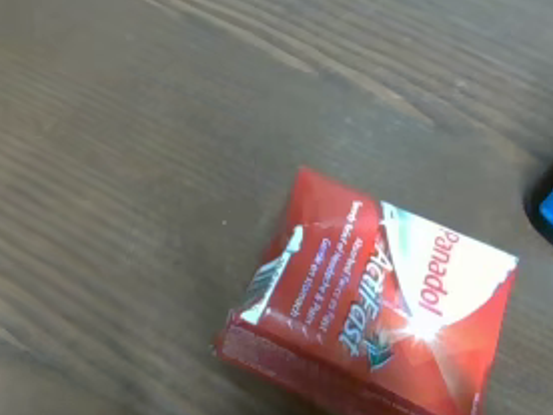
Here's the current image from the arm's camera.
Depth of pixel [319, 169] from the viewer? Reply in plain English. Pixel [319, 169] appears at a camera distance of 28.4 centimeters.
Depth of pixel [31, 67] from the viewer? Reply in plain English. Pixel [31, 67] appears at a camera distance of 29.0 centimeters.
Depth of pixel [475, 409] from the viewer? Reply in plain English. Pixel [475, 409] appears at a camera distance of 20.1 centimeters.
Depth of pixel [259, 89] from the viewer? Reply in plain English. Pixel [259, 89] appears at a camera distance of 30.6 centimeters.
